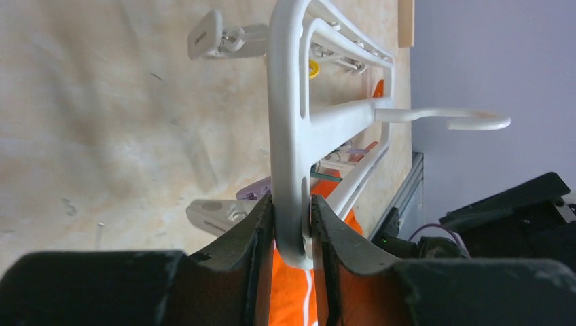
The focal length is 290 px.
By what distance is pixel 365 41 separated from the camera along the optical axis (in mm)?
252

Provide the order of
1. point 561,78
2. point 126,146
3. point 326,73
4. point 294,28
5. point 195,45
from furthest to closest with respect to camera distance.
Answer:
point 561,78
point 326,73
point 126,146
point 195,45
point 294,28

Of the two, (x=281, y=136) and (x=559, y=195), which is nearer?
(x=281, y=136)

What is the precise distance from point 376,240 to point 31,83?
52.5cm

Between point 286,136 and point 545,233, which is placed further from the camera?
point 545,233

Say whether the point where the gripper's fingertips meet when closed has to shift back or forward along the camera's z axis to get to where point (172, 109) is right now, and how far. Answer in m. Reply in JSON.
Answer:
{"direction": "forward", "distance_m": 0.049}

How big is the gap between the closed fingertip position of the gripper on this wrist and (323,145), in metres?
0.035

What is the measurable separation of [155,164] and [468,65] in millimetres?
642

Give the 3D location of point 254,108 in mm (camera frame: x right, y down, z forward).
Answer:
(-34, -48, 259)

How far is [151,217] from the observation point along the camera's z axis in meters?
0.196

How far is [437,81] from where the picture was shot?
648 mm

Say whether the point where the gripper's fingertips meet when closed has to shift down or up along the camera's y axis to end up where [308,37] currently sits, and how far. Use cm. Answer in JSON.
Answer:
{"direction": "up", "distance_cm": 7.4}

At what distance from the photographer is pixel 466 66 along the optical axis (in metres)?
0.604

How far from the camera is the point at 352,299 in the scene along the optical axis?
0.179ft

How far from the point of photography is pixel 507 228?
274 mm

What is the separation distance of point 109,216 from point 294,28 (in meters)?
0.152

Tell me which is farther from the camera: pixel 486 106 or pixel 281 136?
pixel 486 106

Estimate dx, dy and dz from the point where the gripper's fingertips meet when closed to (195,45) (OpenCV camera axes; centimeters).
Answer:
(-5.0, -8.0, 0.1)

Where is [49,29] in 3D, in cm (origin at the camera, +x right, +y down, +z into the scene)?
(-11.9, -6.5, 14.2)

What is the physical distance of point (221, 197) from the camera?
0.242 m

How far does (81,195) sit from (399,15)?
0.534m

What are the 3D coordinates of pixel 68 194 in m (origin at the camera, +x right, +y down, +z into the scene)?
(-0.121, 0.017, 0.156)

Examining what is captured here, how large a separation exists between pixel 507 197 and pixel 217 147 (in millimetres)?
266

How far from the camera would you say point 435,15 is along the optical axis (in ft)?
1.935

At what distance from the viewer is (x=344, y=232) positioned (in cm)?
9.4

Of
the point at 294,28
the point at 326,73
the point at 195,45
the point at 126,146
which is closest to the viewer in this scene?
the point at 294,28

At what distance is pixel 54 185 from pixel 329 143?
0.485 feet
